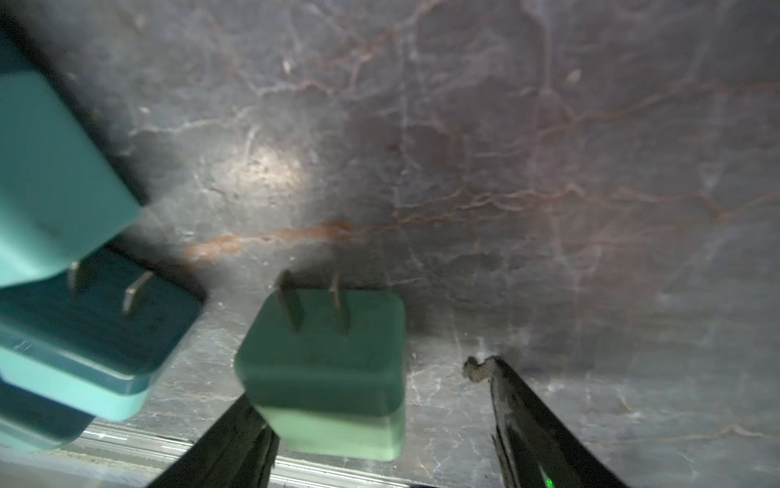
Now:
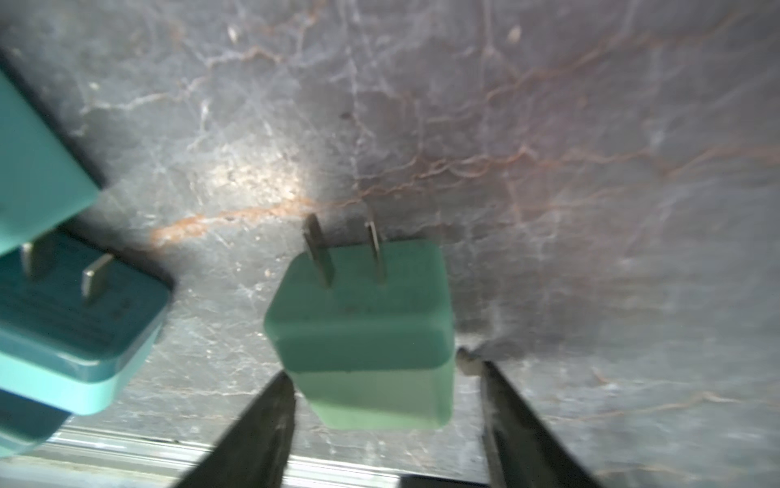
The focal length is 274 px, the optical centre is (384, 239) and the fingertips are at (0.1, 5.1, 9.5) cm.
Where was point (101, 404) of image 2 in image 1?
[131, 412]
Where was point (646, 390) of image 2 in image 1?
[672, 420]
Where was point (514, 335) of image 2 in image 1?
[542, 362]
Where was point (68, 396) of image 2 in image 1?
[101, 405]
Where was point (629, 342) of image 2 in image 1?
[659, 374]
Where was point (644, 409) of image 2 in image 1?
[668, 438]
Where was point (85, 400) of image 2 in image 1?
[117, 409]
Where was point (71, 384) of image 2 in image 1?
[107, 395]
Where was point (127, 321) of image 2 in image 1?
[161, 336]
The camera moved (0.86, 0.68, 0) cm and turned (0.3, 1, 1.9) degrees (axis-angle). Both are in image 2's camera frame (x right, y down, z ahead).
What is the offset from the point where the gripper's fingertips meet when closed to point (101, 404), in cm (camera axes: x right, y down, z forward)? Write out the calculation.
Match in image 1: (131, 412)
Lens distortion: small
Without the rotation = (131, 412) rotated by (-0.3, -1, -1.9) degrees = (127, 425)
Disparity in x = 127 - 101 = 26 px
Pixels from centre = 127 - 384 = -257 px
Depth = (focal length * move right - pixels from centre * move ahead) / disparity = (274 * 0.86 - (-257) * 0) / 26 = (235.64 - 0) / 26 = 235.64 / 26 = 9.1 cm
Right of the camera ~ -9.4 cm
Down from the camera ~ 5.1 cm
From the fingertips = (right, down, depth) - fingertips = (-9.4, 5.1, 9.1) - (0.1, 5.1, 9.5) = (-9.5, 0.0, -0.4) cm
Between the fingers? no
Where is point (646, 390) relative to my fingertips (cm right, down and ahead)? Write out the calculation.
Match in image 1: (672, 420)
Lens distortion: small
Without the rotation = (672, 420) rotated by (-0.3, -1, -1.9) degrees = (669, 409)
Disparity in x = 669 - 646 = 23 px
Pixels from centre = 669 - 384 = 285 px
Depth = (focal length * move right - pixels from centre * move ahead) / disparity = (274 * 0.86 - 285 * 0) / 23 = (235.64 - 0) / 23 = 235.64 / 23 = 10.2 cm
Right of the camera ~ 9.8 cm
Down from the camera ~ 5.2 cm
From the fingertips = (right, down, depth) - fingertips = (9.8, 5.2, 10.2) - (0.1, 5.1, 9.5) = (9.7, 0.1, 0.7) cm
Between the fingers? no
